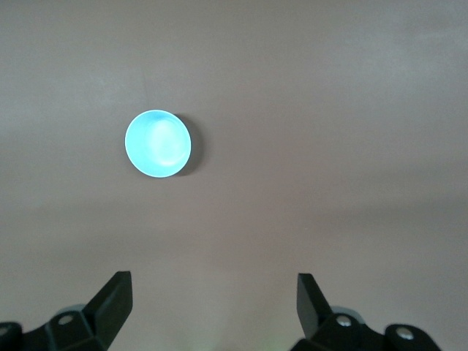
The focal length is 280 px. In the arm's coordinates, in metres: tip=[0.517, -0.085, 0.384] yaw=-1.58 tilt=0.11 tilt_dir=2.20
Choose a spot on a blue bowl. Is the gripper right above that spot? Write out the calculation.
Blue bowl: at (158, 145)
Spot straight below the gripper: (246, 171)
Error right in the picture ≈ -0.170 m
Error up in the picture ≈ 0.048 m
Picture right, in the arm's axes = (cos(yaw), sin(yaw)) = (cos(-1.58), sin(-1.58)) = (-0.009, -1.000)
Picture up, in the arm's axes = (-sin(yaw), cos(yaw)) = (1.000, -0.009)
Move = error right × picture right + error up × picture up = -0.170 × (-0.009, -1.000) + 0.048 × (1.000, -0.009) = (0.050, 0.170) m
Target = tip + move = (0.517, -0.085) + (0.050, 0.170) = (0.567, 0.085) m
Length of the move = √(0.050² + 0.170²) = 0.177 m
Lined up (within 0.02 m)? 0.177 ≥ 0.02, so no
